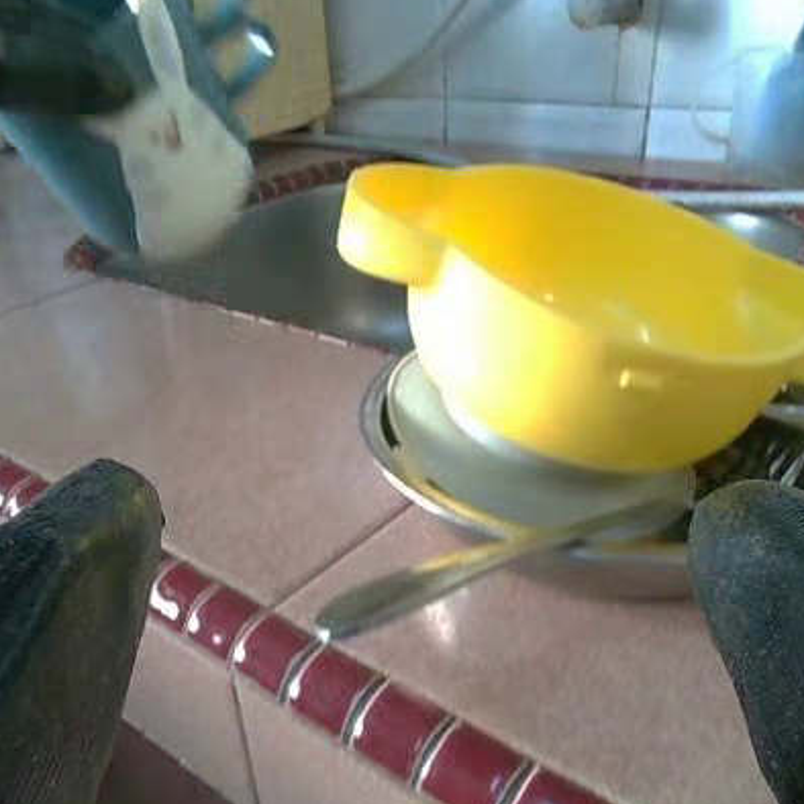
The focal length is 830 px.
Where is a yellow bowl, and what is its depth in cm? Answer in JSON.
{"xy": [594, 325], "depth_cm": 18.0}
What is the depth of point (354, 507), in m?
0.251
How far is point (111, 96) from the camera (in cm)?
19.3
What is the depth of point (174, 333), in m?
0.388
